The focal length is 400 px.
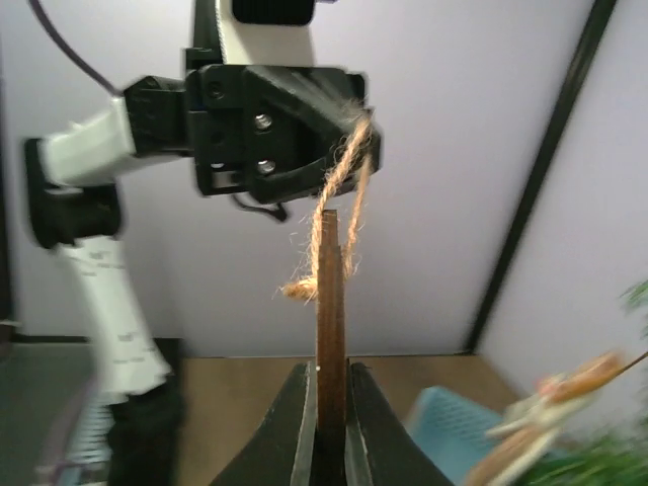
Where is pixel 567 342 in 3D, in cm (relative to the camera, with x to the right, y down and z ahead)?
(49.9, 20.3, 79.6)

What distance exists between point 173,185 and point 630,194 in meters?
0.81

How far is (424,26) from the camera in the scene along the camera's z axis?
699 mm

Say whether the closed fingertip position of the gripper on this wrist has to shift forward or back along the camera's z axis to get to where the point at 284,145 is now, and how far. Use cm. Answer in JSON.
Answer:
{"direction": "forward", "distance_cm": 9.4}

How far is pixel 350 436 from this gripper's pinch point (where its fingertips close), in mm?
29

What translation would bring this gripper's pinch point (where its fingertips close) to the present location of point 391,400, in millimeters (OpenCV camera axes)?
(132, 270, 666)

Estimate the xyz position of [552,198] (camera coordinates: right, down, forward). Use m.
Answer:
(0.503, -0.096, 0.856)

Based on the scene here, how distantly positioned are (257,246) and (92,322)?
363mm

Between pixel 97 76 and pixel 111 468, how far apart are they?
54.2 centimetres

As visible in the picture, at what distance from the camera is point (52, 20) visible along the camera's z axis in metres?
0.56

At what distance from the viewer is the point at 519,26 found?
748mm

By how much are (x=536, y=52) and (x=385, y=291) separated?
22.90 inches

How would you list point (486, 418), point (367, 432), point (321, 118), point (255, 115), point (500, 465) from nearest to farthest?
1. point (367, 432)
2. point (321, 118)
3. point (255, 115)
4. point (500, 465)
5. point (486, 418)

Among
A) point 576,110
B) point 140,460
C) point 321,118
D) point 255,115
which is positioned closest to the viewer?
point 321,118

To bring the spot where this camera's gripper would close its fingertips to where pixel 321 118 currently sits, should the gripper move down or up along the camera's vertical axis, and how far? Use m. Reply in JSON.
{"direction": "up", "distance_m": 0.083}

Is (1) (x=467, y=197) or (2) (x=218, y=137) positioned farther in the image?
(1) (x=467, y=197)

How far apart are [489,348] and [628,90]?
63.0 cm

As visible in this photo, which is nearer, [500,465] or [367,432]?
[367,432]

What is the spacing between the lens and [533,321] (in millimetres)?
879

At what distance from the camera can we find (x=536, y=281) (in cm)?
87.8

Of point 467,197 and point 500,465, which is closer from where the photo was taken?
point 500,465

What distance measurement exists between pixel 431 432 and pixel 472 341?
418mm

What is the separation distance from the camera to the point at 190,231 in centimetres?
73.3

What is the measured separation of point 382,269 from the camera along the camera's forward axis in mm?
889

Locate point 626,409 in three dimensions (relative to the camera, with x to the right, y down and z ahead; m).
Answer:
(0.531, 0.291, 0.683)

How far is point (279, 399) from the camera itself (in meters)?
0.07

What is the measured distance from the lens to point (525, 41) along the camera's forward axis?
763mm
